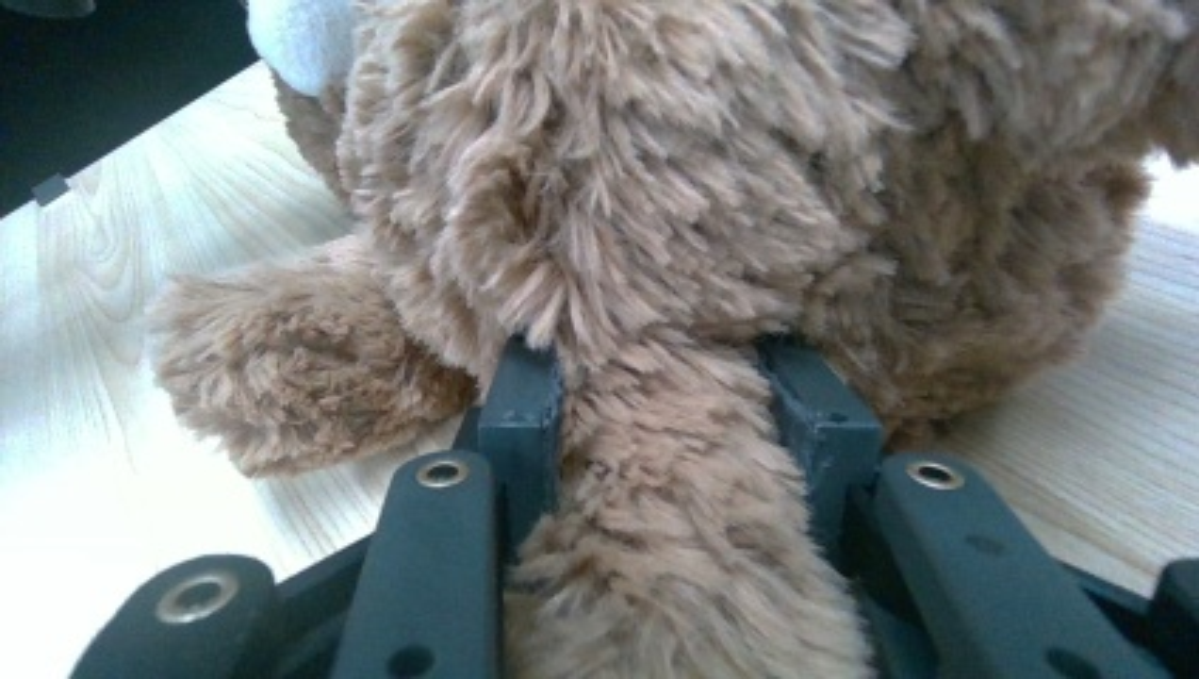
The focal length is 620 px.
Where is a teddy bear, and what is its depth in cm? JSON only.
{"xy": [680, 538], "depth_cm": 6.7}
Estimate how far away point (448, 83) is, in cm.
8.0
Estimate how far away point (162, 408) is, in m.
0.215
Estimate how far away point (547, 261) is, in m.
0.080
